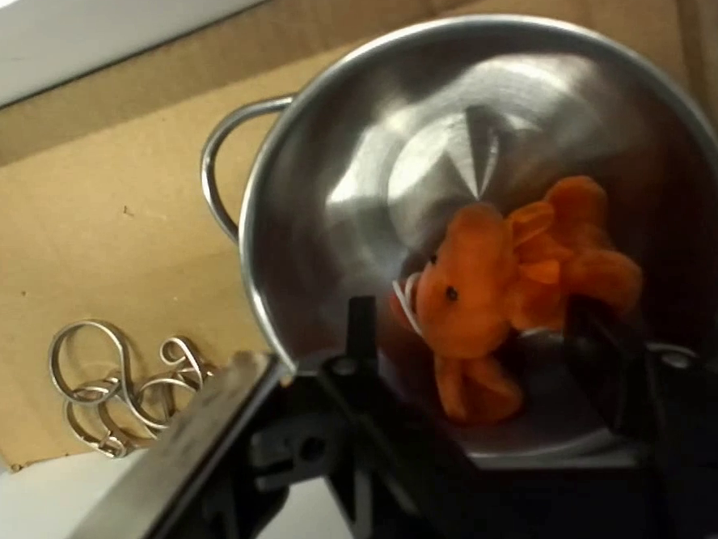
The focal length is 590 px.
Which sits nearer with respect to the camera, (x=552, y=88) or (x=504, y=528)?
(x=504, y=528)

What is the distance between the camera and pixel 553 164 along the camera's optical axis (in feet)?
0.55

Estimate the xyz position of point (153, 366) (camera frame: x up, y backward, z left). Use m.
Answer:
(-0.041, -0.253, 0.086)

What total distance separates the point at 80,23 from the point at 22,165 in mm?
96

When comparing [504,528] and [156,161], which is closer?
[504,528]

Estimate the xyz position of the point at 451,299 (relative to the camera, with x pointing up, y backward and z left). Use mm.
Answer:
(-8, -159, -25)

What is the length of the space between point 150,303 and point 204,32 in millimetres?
107

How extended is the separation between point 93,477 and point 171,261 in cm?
10.2

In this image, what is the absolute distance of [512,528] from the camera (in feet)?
0.24

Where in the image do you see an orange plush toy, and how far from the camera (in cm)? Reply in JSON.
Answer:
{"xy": [472, 290], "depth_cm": 15.4}

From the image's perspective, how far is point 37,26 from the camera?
0.496ft

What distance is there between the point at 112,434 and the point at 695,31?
0.27 meters

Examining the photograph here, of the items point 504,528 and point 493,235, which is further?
point 493,235

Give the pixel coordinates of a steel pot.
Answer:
(254, 176)

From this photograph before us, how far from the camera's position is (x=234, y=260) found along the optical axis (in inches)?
8.90

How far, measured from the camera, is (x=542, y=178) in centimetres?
17.1

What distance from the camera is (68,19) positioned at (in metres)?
0.15

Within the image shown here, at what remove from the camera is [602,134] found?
6.21 inches

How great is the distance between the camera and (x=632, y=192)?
0.526 ft
